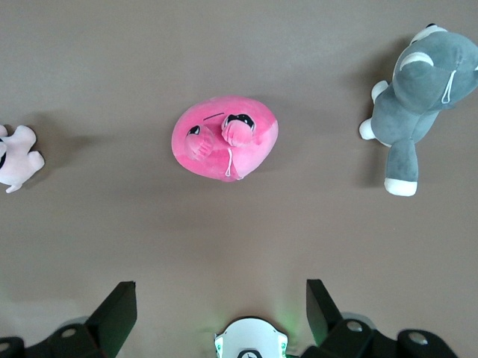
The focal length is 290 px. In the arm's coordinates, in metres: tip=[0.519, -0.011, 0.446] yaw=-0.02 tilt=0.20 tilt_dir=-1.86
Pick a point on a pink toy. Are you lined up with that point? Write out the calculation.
Pink toy: at (225, 136)
Spot straight below the gripper: (242, 158)
Error right in the picture ≈ -0.022 m
Error up in the picture ≈ 0.043 m
Picture right, in the arm's axes = (cos(yaw), sin(yaw)) = (cos(-0.02), sin(-0.02)) = (1.000, -0.020)
Picture up, in the arm's axes = (-sin(yaw), cos(yaw)) = (0.020, 1.000)
Move = error right × picture right + error up × picture up = -0.022 × (1.000, -0.020) + 0.043 × (0.020, 1.000) = (-0.021, 0.043) m
New position = tip + move = (0.519, -0.011) + (-0.021, 0.043) = (0.498, 0.032) m
Distance to move = √((-0.021)² + 0.043²) = 0.048 m
Lined up (within 0.02 m)? 0.048 ≥ 0.02, so no
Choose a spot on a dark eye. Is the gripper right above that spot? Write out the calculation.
Dark eye: at (195, 130)
Spot straight below the gripper: (242, 158)
Error right in the picture ≈ -0.065 m
Error up in the picture ≈ 0.049 m
Picture right, in the arm's axes = (cos(yaw), sin(yaw)) = (cos(-0.02), sin(-0.02)) = (1.000, -0.020)
Picture up, in the arm's axes = (-sin(yaw), cos(yaw)) = (0.020, 1.000)
Move = error right × picture right + error up × picture up = -0.065 × (1.000, -0.020) + 0.049 × (0.020, 1.000) = (-0.064, 0.050) m
New position = tip + move = (0.519, -0.011) + (-0.064, 0.050) = (0.455, 0.039) m
Distance to move = √((-0.064)² + 0.050²) = 0.081 m
Lined up (within 0.02 m)? 0.081 ≥ 0.02, so no
